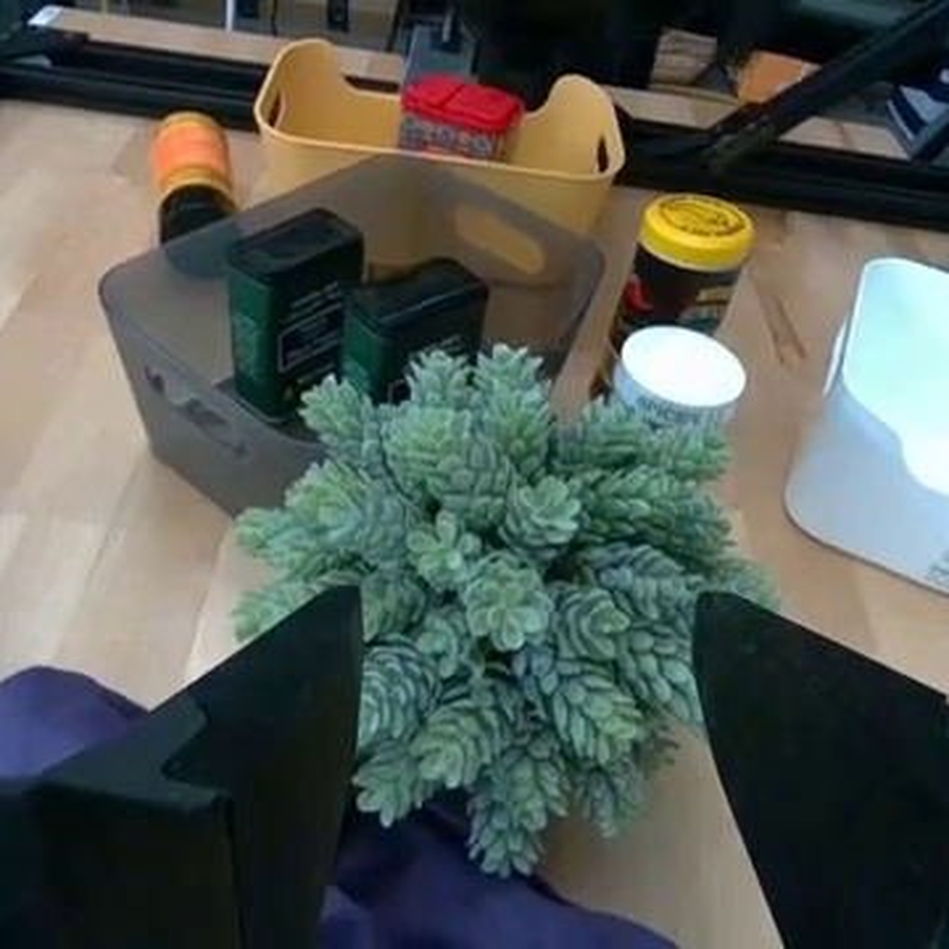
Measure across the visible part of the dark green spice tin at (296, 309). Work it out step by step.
Physical size ≈ 8.8 cm
Edge pixels: (296, 217), (296, 407)
Apparent size = 407 - 217 = 190 px
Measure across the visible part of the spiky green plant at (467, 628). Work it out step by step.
Physical size ≈ 12.3 cm
Edge pixels: (369, 810), (588, 407)
Apparent size = √((588 - 369)² + (810 - 407)²) = 459 px
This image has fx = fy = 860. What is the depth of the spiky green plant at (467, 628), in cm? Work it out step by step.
Distance from the camera = focal length × physical size / apparent size = 860 × 12.3 / 459 = 23.0 cm
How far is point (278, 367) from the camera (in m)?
0.389
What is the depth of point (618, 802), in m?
0.232
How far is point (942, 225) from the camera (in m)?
0.636
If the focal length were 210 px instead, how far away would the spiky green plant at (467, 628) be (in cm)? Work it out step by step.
Distance from the camera = focal length × physical size / apparent size = 210 × 12.3 / 459 = 5.6 cm
